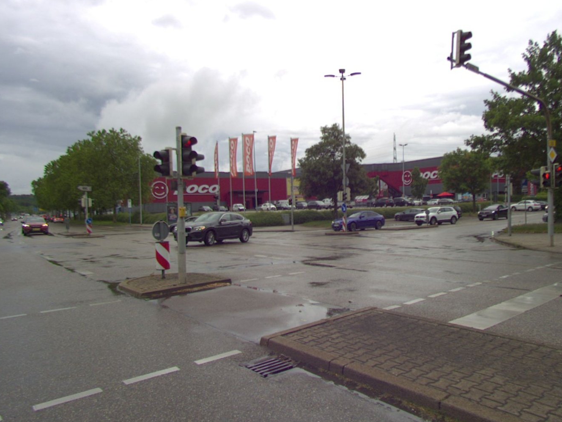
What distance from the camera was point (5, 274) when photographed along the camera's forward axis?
11.9m

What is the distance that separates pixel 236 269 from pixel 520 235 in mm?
15724

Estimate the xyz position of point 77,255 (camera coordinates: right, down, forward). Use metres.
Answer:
(-7.98, 1.70, 17.31)

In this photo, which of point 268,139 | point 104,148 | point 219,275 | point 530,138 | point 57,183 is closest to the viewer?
point 219,275

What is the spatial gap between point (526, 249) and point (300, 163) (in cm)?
2707

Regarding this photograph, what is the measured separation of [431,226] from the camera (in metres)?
32.1

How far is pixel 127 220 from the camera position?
239 feet

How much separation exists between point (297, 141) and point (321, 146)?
5.48m

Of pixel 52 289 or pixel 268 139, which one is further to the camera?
pixel 268 139

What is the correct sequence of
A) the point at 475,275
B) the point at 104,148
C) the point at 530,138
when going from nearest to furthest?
the point at 475,275 < the point at 530,138 < the point at 104,148

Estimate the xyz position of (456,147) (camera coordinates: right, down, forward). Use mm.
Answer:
(22797, -7992, 53224)

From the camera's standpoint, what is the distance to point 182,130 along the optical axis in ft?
28.6

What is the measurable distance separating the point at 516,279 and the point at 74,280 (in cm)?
988

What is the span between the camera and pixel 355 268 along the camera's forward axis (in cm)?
1075

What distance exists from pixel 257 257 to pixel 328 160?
26.1 meters

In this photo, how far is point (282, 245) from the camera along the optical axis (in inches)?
766

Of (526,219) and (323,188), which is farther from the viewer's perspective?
(323,188)

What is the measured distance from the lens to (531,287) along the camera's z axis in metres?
7.22

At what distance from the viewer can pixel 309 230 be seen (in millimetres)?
36547

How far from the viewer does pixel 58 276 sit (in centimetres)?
1105

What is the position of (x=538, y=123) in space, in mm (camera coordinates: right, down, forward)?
(13286, -4386, 20864)

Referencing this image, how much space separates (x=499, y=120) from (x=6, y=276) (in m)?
22.4

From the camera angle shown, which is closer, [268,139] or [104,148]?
[268,139]
